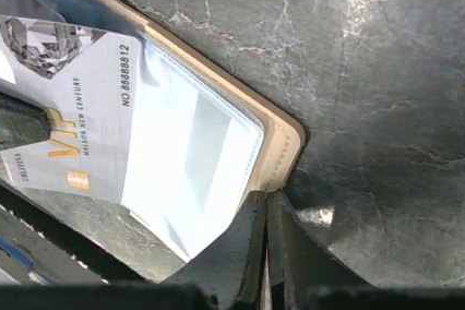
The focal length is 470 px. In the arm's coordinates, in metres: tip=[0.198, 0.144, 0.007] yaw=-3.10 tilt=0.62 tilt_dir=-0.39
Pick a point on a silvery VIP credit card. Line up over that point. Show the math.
Silvery VIP credit card: pixel (60, 64)
Where the gripper would land: (272, 195)
Offset right in the image: about -0.070 m
Offset up in the image: about 0.034 m
Image right, in the arm's axes = (cos(yaw), sin(yaw)) = (cos(-3.10), sin(-3.10)) = (-0.999, -0.042)
Image up, in the arm's axes = (-sin(yaw), cos(yaw)) = (0.042, -0.999)
Move = offset right * image right + offset up * image up = -0.070 * (-0.999, -0.042) + 0.034 * (0.042, -0.999) = (0.071, -0.031) m
New position = tip + move = (0.198, 0.144) + (0.071, -0.031) = (0.269, 0.113) m
Length of the move = sqrt(0.071^2 + (-0.031)^2) = 0.077 m
Lined up before the move (within 0.02 m)? 0.077 >= 0.02, so no
